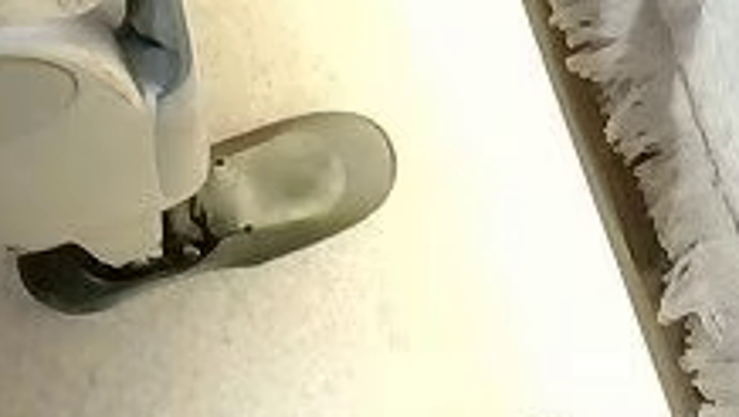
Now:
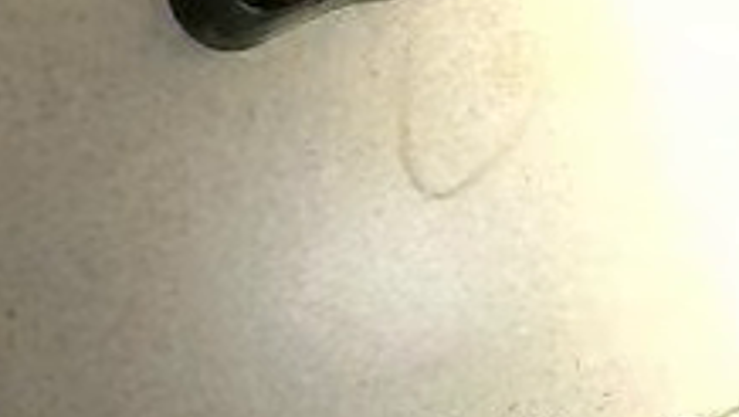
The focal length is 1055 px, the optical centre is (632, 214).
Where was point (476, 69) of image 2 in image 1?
[334, 346]
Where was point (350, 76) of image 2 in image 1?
[203, 346]
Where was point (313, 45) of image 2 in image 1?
[168, 313]
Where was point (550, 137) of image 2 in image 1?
out of view
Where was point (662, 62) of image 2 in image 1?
[528, 347]
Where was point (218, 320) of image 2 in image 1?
out of view
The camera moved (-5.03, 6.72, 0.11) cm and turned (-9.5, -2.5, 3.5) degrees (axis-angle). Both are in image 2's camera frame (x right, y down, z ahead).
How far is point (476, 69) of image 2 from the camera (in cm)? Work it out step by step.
Match in image 1: (334, 346)
Lens distortion: small
With the camera's turn undone = (334, 346) rotated by (9.5, 2.5, -3.5) degrees = (389, 186)
Disparity in y = 186 - 69 = 117 px
Pixels from centre = 186 - 214 = -28 px
Depth = (focal length * move down - pixels from centre * move ahead) / disparity = (1055 * 6.72 - (-28) * 0.11) / 117 = (7089.6 - (-3.08)) / 117 = 7092.68 / 117 = 60.6 cm
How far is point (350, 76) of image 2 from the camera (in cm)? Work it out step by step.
Match in image 1: (203, 346)
Lens distortion: small
With the camera's turn undone = (203, 346) rotated by (9.5, 2.5, -3.5) degrees = (263, 194)
Disparity in y = 194 - 76 = 118 px
Pixels from centre = 194 - 214 = -20 px
Depth = (focal length * move down - pixels from centre * move ahead) / disparity = (1055 * 6.72 - (-20) * 0.11) / 118 = (7089.6 - (-2.2)) / 118 = 7091.8 / 118 = 60.1 cm
